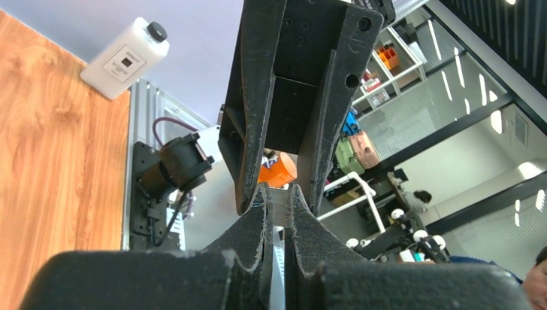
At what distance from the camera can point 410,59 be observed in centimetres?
411.5

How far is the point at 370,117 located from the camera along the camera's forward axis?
4.34m

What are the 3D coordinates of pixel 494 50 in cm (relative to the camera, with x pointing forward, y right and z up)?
(390.5, 274.0, 129.3)

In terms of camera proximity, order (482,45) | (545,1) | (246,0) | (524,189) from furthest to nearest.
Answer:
1. (482,45)
2. (524,189)
3. (545,1)
4. (246,0)

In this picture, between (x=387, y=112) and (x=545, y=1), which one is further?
(x=387, y=112)

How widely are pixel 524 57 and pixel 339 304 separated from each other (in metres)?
4.86

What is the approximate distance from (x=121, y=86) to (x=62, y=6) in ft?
0.60

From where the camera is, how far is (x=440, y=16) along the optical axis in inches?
168.03

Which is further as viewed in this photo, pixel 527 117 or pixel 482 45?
pixel 482 45

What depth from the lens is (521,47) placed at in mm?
3649

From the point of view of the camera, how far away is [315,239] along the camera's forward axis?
83 mm

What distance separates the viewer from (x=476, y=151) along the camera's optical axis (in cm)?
374.0

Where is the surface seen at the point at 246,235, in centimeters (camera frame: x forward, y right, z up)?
(8.5, -0.7, -2.1)

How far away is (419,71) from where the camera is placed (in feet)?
13.58

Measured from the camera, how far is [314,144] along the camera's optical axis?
16.5 centimetres

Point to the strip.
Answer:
(277, 268)

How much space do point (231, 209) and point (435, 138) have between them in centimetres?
377.3

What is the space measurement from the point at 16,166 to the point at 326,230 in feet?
1.64
